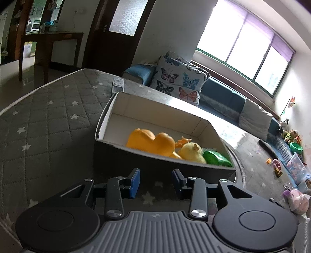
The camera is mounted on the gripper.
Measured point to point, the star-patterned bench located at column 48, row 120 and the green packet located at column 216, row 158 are 39.5 centimetres apart.
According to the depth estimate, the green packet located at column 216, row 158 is 27.7 centimetres from the camera.
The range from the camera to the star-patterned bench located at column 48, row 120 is 27.9 centimetres.
